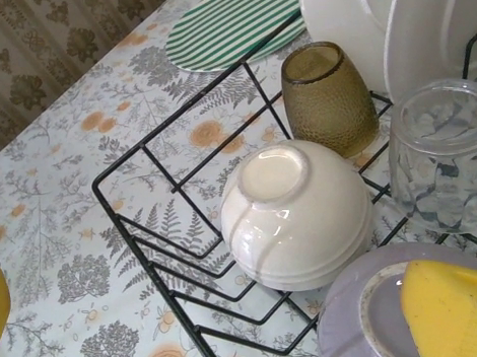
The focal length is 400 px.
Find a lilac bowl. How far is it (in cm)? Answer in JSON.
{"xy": [364, 325], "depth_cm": 18.3}
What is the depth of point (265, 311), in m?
0.30
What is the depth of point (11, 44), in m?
0.70
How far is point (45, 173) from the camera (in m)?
0.56
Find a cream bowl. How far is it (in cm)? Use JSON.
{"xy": [296, 211], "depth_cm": 25.0}
